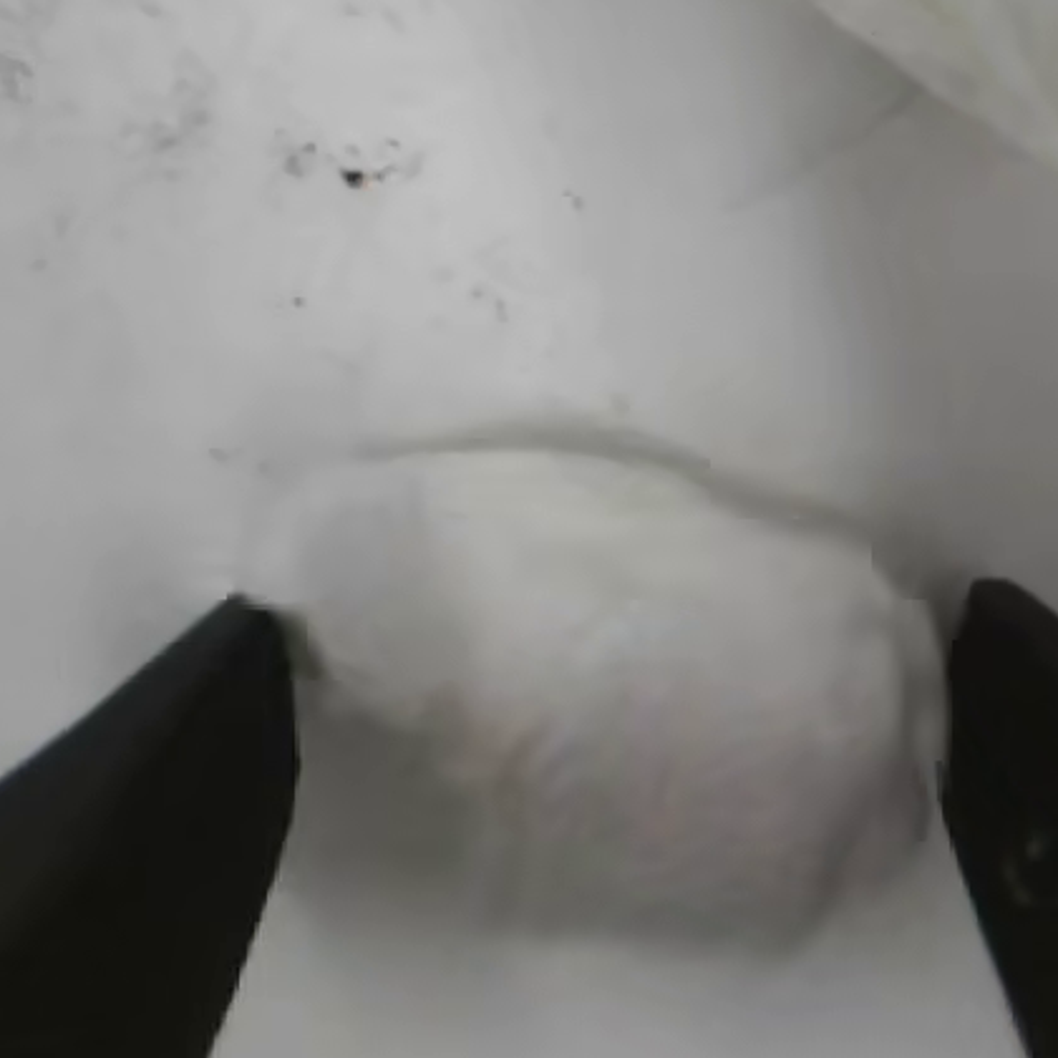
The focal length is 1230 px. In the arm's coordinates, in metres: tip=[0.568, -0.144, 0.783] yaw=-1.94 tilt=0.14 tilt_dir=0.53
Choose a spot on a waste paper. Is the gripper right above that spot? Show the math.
Waste paper: pixel (618, 691)
Where the gripper would land: (623, 692)
Error right in the image ≈ 0.000 m
Error up in the image ≈ 0.005 m
Image right, in the arm's axes = (cos(yaw), sin(yaw)) = (cos(-1.94), sin(-1.94)) = (-0.361, -0.933)
Image up, in the arm's axes = (-sin(yaw), cos(yaw)) = (0.933, -0.361)
Move = error right × image right + error up × image up = 0.000 × (-0.361, -0.933) + 0.005 × (0.933, -0.361) = (0.005, -0.002) m
Target = tip + move = (0.568, -0.144) + (0.005, -0.002) = (0.573, -0.146) m
Length of the move = √(0.005² + (-0.002)²) = 0.005 m
Lined up (within 0.02 m)? 0.005 < 0.02, so yes
